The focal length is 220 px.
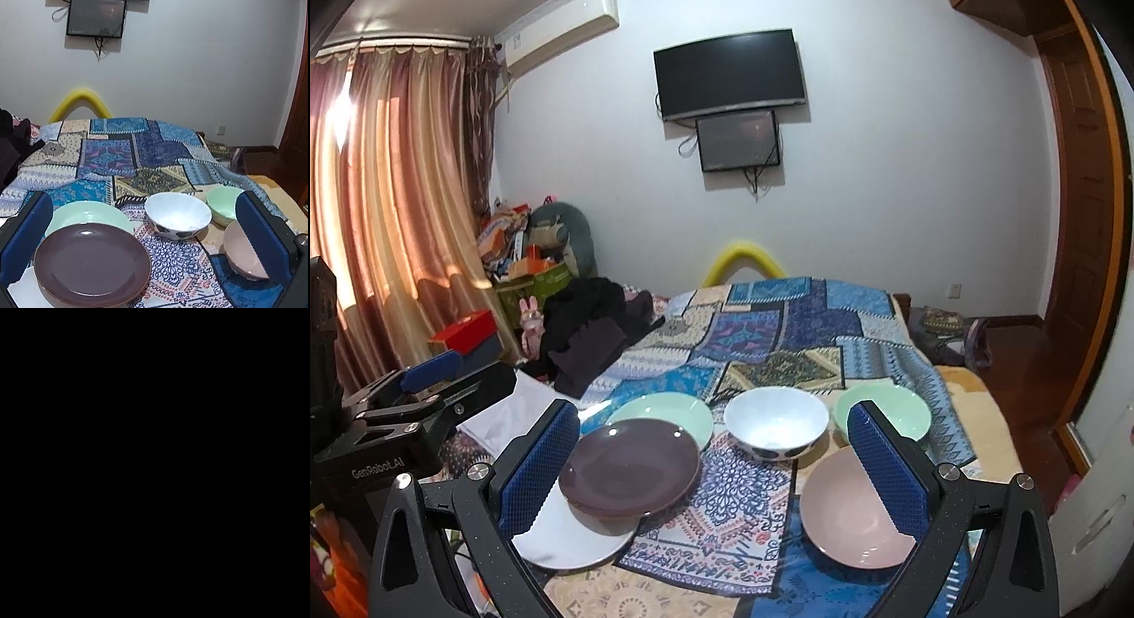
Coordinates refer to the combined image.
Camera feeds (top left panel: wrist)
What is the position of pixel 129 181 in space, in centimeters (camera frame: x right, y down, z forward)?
(-6.8, 7.6, 60.5)

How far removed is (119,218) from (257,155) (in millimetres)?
2073

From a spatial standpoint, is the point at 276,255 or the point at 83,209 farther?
the point at 83,209

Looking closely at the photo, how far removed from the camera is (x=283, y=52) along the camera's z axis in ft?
5.770

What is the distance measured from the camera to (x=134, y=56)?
1454mm

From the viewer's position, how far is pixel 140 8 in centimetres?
129.5

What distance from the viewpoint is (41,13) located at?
1127mm

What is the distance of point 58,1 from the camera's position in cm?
112.0

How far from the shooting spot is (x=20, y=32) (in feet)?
3.746

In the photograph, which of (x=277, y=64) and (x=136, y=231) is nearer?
(x=136, y=231)

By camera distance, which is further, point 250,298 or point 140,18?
point 140,18

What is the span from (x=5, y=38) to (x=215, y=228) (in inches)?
64.89

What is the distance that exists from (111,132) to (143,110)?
0.828 meters

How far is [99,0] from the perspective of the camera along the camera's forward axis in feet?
3.754

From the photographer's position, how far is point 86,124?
2.961 feet

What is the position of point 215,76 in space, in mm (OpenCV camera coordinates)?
(513, -627, 1694)

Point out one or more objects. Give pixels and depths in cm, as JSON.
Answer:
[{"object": "bedspread", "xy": [130, 150], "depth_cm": 81.9}]

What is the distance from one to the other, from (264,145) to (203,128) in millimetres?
886
